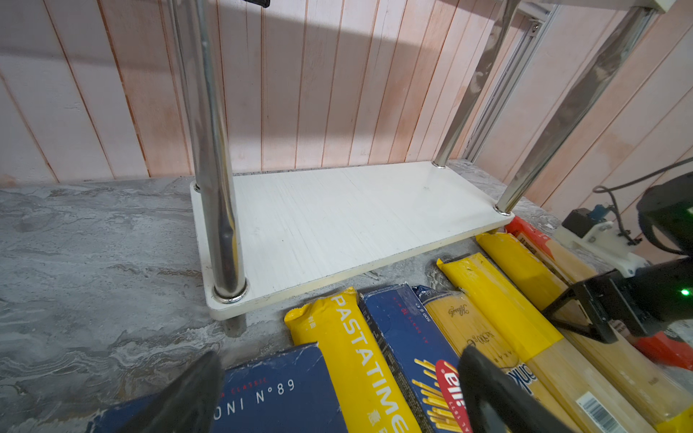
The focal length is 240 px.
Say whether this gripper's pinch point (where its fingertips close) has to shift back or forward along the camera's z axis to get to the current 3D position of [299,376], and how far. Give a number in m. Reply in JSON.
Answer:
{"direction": "forward", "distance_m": 0.084}

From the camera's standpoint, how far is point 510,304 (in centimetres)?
33.3

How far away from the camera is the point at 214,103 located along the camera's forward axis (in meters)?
0.13

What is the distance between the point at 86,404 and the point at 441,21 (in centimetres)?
78.5

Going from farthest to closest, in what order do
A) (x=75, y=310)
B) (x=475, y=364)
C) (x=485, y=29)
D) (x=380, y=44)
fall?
(x=485, y=29) → (x=380, y=44) → (x=75, y=310) → (x=475, y=364)

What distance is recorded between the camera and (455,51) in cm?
60.3

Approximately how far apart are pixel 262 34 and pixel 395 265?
1.370ft

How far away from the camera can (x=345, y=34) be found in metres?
0.46

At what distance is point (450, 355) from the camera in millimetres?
244

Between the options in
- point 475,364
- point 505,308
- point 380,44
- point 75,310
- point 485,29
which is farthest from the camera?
point 485,29

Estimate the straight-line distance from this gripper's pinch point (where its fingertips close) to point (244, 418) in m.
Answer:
0.11

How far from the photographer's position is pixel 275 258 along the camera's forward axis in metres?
0.26

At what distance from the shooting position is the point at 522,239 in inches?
18.27

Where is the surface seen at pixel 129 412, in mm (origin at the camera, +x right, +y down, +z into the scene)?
(-124, 104, 142)

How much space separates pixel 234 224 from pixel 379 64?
20.02 inches

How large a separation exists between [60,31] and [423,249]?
0.54 meters

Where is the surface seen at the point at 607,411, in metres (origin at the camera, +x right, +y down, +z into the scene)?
(0.277, 0.180, 0.249)

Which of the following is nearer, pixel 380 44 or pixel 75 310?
pixel 75 310

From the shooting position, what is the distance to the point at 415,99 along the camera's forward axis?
629 millimetres

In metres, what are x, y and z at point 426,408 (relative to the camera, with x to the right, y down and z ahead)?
(0.075, 0.150, 0.211)

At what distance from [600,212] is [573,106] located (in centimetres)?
13.8

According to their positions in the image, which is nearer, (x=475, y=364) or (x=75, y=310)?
(x=475, y=364)

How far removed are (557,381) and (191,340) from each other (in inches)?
15.45

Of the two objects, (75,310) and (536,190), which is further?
(536,190)

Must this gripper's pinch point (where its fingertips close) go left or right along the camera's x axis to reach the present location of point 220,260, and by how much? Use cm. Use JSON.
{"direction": "left", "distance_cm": 9.1}

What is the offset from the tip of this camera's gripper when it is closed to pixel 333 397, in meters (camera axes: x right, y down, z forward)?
(-0.003, 0.064, 0.078)

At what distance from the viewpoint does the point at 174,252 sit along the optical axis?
31.4 cm
